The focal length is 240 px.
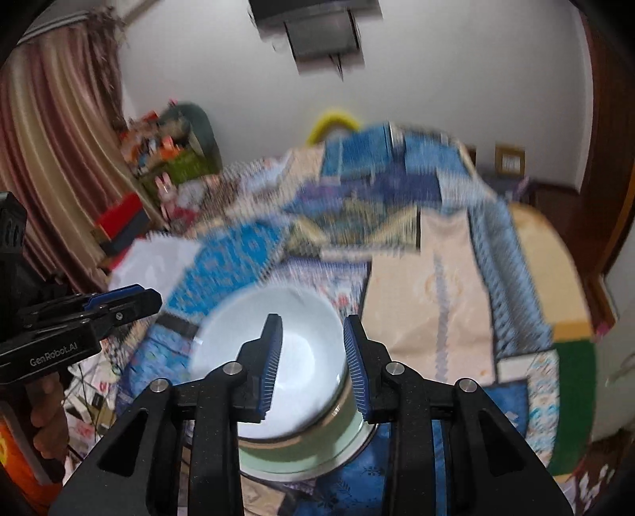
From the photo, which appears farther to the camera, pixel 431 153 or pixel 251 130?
pixel 251 130

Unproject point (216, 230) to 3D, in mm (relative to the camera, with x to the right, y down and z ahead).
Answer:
(-340, -120, 833)

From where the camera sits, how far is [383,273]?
1.101 ft

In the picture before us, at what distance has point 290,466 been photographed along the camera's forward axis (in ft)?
0.539

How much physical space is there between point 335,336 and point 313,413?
6.5cm

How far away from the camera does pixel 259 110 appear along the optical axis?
142.5cm

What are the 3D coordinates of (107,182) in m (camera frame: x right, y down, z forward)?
(-1.462, -0.582, 1.239)

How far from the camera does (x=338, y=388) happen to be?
0.525 ft

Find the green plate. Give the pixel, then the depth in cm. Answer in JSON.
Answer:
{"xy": [298, 449], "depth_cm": 17.7}

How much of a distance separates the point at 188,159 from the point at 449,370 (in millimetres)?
1814

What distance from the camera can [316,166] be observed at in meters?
0.820

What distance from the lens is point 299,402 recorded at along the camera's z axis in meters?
0.175

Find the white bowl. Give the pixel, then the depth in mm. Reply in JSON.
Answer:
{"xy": [306, 330], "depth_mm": 230}

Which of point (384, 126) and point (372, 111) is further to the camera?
point (372, 111)

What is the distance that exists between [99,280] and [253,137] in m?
1.502

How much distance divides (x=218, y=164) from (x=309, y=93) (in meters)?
0.917

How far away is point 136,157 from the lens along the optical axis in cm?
136.7

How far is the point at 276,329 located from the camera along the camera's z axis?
10.4 centimetres

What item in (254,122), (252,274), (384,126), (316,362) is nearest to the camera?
(316,362)
